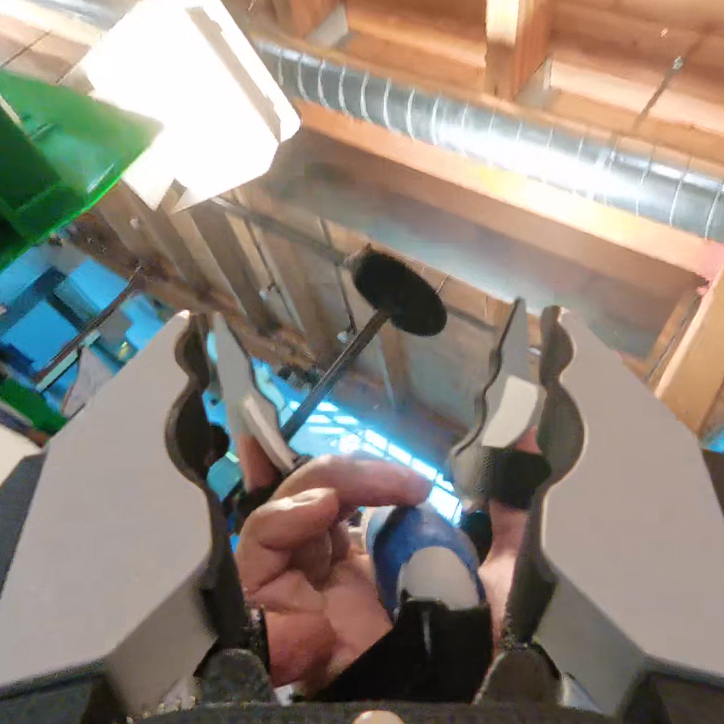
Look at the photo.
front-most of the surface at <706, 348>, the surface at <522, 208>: the surface at <706, 348>
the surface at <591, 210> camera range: 2.43 meters
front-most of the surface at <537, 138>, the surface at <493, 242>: the surface at <537, 138>
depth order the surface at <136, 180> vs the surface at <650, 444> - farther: the surface at <136, 180>
